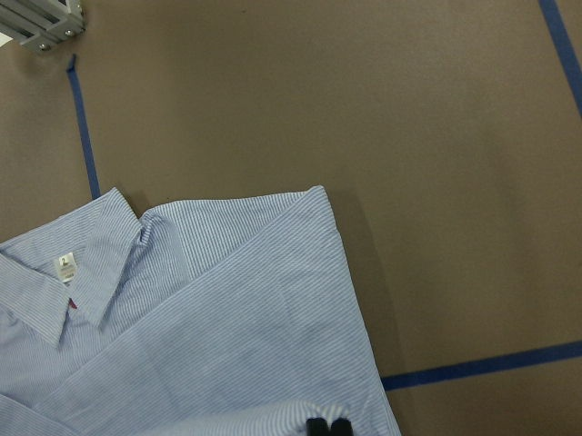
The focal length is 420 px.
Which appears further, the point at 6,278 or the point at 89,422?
the point at 6,278

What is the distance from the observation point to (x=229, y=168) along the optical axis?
355mm

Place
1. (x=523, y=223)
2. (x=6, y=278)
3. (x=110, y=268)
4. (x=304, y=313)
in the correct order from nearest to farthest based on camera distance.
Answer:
1. (x=523, y=223)
2. (x=304, y=313)
3. (x=110, y=268)
4. (x=6, y=278)

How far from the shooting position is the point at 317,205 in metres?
0.318

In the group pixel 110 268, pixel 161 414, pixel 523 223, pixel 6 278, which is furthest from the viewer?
pixel 6 278

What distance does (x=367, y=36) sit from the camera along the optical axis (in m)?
0.328

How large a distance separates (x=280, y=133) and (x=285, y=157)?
0.021m

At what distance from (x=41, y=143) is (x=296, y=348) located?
32.4cm

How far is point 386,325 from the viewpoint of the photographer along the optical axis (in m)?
0.307

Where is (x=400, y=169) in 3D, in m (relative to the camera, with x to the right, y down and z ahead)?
(0.080, -0.035, 0.312)

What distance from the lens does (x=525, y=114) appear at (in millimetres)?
291

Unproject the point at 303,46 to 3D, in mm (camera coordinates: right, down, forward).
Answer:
(9, -139, 344)

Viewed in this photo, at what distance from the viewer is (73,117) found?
0.410 meters

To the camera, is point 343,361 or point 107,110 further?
point 107,110

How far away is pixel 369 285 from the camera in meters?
0.312

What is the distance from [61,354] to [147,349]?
0.095 m

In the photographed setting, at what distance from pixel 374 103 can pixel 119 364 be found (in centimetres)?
30.9

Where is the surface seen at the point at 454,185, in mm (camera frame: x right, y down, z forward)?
(116, -22, 300)

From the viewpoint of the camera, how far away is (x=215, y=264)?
13.66 inches

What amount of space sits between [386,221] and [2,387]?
0.401m

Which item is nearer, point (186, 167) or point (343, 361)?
point (343, 361)

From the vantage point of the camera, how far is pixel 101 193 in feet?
1.295

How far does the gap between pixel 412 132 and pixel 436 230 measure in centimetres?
7.4
